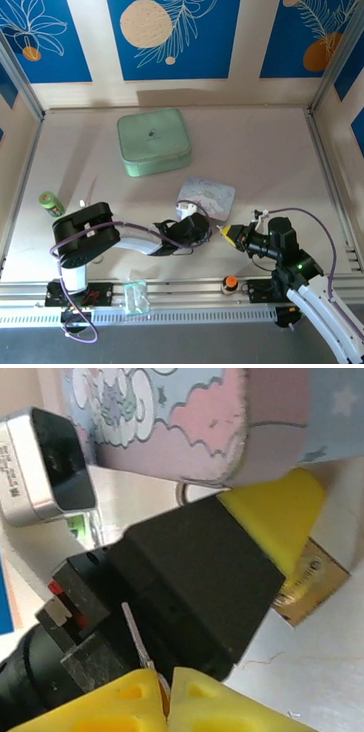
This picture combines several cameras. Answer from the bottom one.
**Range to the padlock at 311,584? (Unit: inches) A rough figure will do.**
The camera is 7 in from the padlock at 311,584.

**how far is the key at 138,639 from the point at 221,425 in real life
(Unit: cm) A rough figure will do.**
About 8 cm apart.

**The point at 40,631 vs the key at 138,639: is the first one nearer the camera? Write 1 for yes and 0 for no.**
0

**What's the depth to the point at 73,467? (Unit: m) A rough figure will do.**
Maybe 0.18 m.

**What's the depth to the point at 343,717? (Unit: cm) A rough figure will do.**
Somewhere near 18 cm.

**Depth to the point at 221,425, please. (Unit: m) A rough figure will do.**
The depth is 0.09 m.

